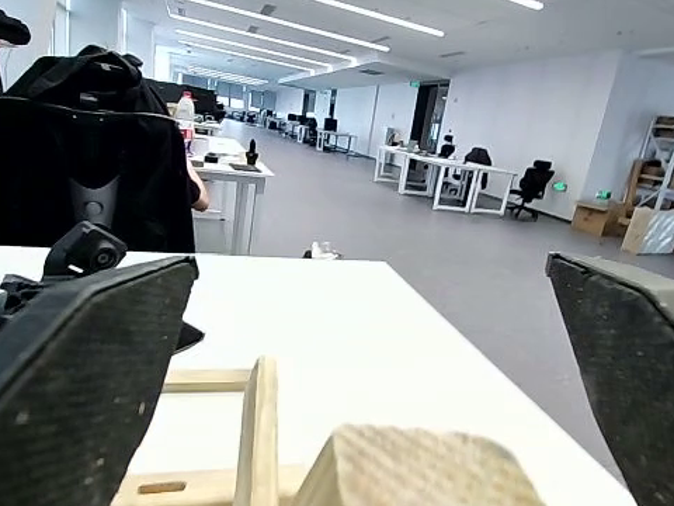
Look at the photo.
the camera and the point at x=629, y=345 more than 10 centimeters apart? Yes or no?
No.

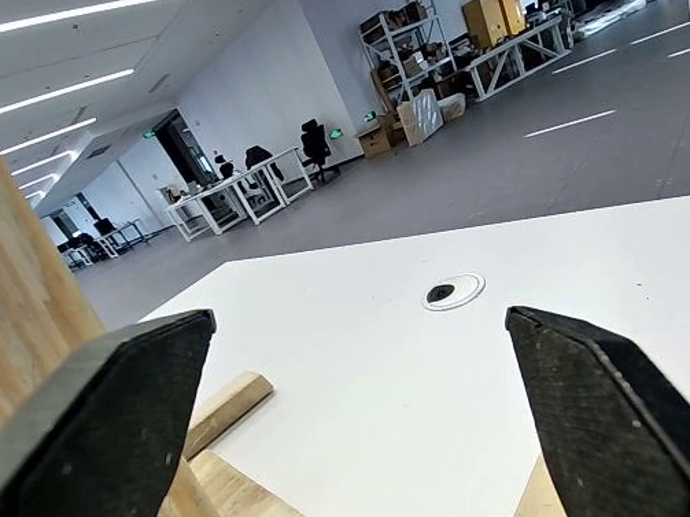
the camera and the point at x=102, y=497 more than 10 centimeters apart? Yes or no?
No.

